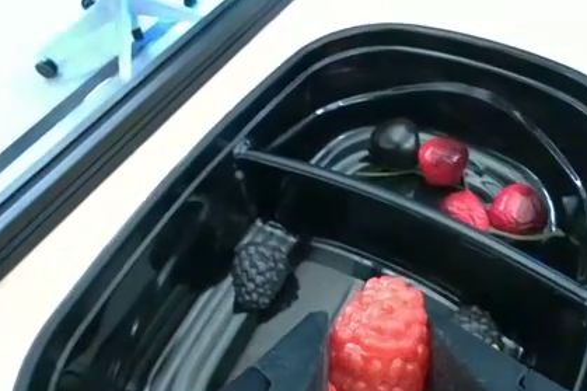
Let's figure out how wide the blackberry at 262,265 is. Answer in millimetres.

22

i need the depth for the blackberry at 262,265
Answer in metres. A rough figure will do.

0.18

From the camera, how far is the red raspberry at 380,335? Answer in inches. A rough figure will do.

4

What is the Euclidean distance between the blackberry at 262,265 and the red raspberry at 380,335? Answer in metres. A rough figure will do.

0.10

